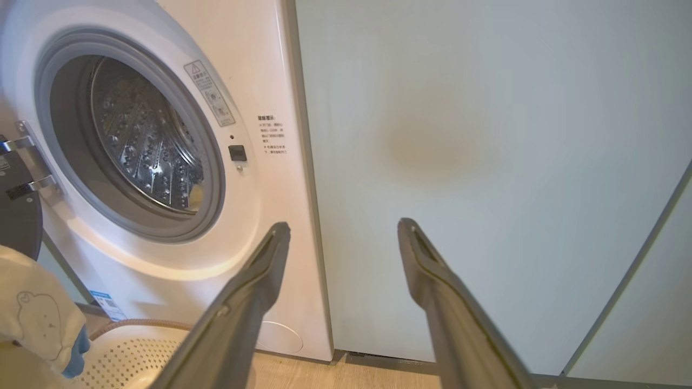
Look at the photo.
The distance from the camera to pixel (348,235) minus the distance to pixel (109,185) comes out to -12.5cm.
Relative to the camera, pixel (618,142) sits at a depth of 25.8cm.
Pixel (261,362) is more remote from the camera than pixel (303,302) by 11.3cm.
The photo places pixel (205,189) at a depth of 39.9cm.
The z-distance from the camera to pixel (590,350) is 40.8cm.
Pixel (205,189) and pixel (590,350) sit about 66.3cm from each other.
